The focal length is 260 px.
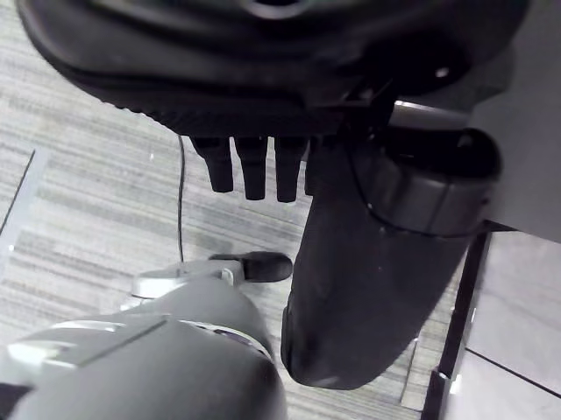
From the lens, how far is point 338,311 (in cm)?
9.7

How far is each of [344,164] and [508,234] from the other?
2.286ft

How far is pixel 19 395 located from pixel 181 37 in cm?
10.1

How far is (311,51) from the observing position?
0.043m

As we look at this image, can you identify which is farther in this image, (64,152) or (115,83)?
(64,152)

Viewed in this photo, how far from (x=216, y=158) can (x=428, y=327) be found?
67.0 centimetres

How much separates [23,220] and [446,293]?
0.997 m

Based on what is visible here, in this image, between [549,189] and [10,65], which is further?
[10,65]

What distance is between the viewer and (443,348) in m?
0.624

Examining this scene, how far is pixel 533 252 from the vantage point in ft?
1.698

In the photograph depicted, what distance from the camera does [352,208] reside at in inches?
2.53

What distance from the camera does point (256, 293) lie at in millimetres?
595

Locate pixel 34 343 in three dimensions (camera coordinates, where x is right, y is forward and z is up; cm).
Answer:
(-9.2, 9.4, -4.4)

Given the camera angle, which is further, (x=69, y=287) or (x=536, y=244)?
(x=69, y=287)

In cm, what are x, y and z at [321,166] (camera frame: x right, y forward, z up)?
(0.8, 7.8, 1.6)

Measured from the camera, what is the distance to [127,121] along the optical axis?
2.074 ft

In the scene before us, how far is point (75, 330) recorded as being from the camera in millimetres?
113

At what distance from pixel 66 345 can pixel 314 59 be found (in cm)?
12.0

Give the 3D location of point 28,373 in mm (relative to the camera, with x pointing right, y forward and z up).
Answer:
(-78, 77, -45)

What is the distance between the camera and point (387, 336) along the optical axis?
0.101 meters

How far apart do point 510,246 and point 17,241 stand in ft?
3.580

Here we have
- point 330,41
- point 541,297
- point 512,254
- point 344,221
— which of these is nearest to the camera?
point 330,41

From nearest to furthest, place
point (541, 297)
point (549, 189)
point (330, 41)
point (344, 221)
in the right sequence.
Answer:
point (330, 41)
point (344, 221)
point (549, 189)
point (541, 297)
